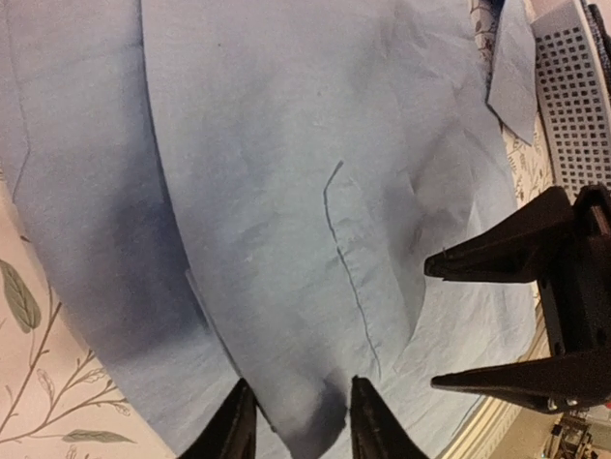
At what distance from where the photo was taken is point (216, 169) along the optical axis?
0.12 m

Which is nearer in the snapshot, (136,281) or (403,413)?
(136,281)

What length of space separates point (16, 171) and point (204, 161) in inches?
3.10

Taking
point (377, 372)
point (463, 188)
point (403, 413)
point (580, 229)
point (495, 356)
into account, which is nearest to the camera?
point (580, 229)

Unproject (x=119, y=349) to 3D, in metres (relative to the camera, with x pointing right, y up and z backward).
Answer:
(-0.076, -0.049, -0.115)

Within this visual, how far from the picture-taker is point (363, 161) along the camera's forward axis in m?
0.17

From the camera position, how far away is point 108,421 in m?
0.11

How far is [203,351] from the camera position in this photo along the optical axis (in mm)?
135

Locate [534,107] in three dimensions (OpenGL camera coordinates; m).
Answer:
(0.255, 0.135, -0.289)

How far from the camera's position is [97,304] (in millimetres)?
111

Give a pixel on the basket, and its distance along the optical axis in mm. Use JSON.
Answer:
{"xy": [575, 103], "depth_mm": 281}

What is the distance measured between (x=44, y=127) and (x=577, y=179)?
514 millimetres

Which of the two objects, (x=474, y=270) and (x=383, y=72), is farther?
(x=383, y=72)

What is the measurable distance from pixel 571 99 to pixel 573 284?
0.990 ft

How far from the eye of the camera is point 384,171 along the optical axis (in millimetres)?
175

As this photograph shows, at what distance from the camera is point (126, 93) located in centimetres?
11.4

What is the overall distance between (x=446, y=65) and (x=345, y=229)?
6.81 inches

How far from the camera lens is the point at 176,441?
0.13 meters
